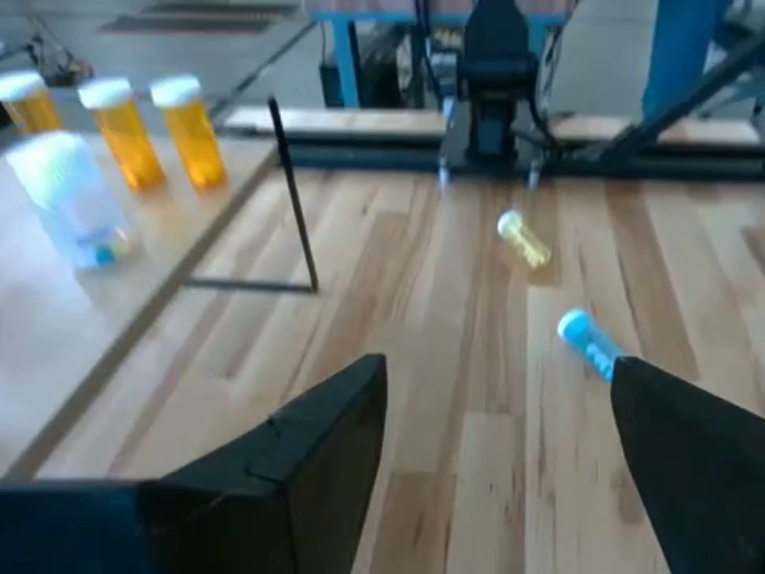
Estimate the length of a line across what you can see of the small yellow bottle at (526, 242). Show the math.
Physical span: about 6.7 cm
Edge pixels: (502, 216), (546, 264)
Span in the image = sqrt((546 - 502)^2 + (264 - 216)^2) = 65 px
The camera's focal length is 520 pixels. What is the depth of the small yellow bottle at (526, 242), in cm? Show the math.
Distance from the camera = focal length * physical span / span in the image = 520 * 6.7 / 65 = 53.6 cm
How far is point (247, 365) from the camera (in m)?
0.410
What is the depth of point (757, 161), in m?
0.617
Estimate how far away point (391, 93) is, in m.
2.192
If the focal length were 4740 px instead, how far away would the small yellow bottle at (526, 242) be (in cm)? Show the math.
Distance from the camera = focal length * physical span / span in the image = 4740 * 6.7 / 65 = 488.6 cm
